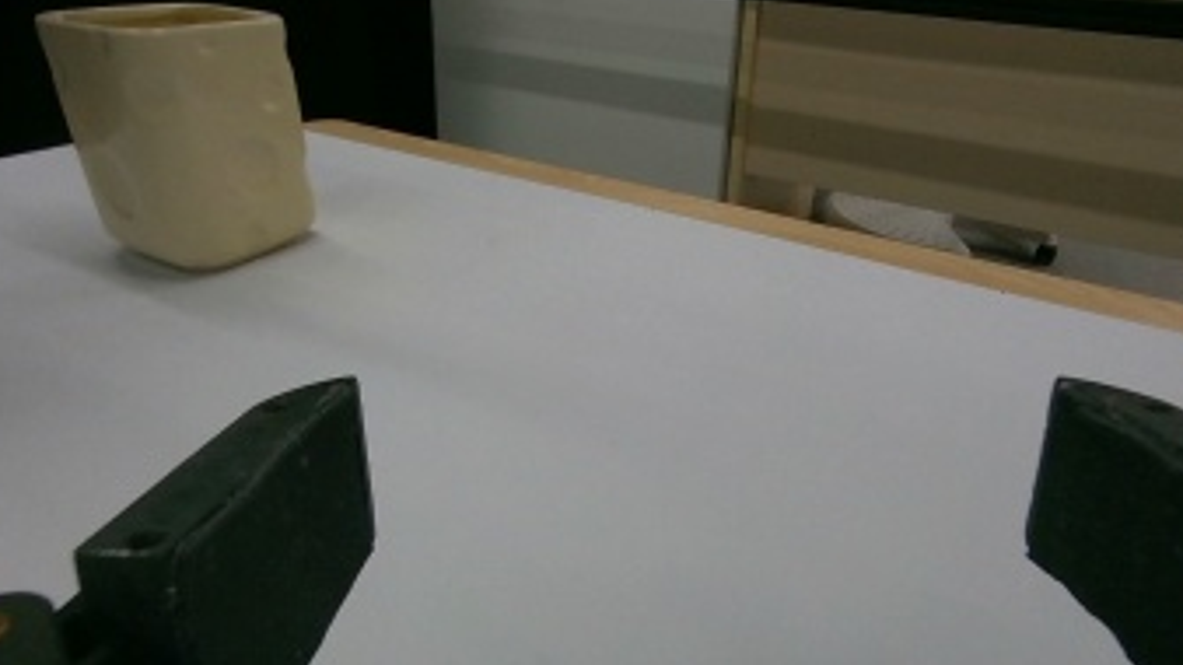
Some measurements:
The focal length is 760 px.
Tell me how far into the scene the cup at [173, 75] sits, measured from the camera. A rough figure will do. roughly 13 in
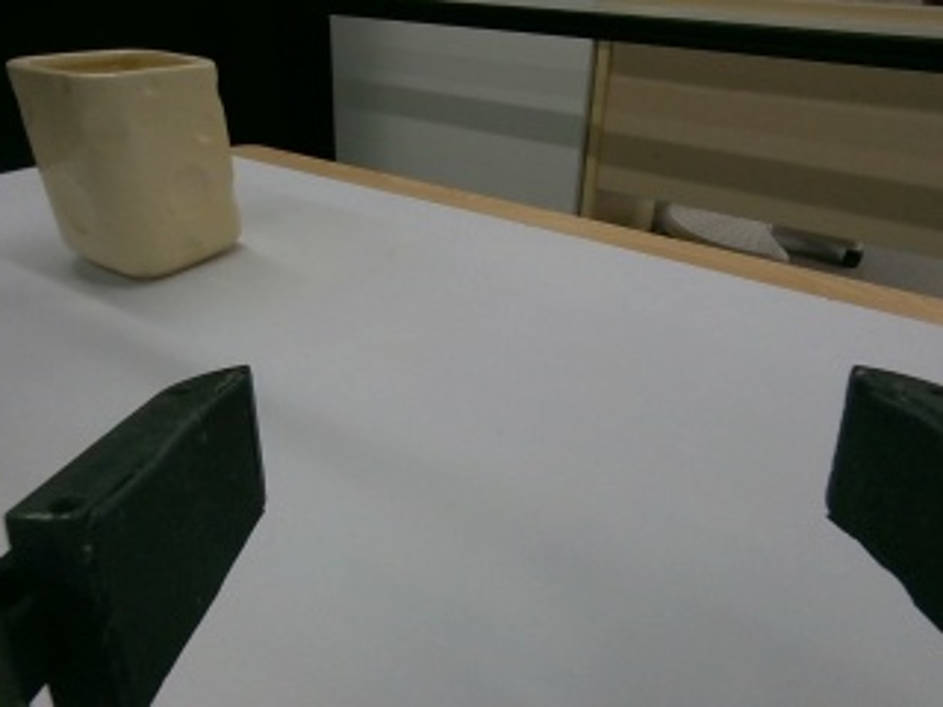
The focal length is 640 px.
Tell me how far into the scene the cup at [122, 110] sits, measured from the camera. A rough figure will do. roughly 12 in
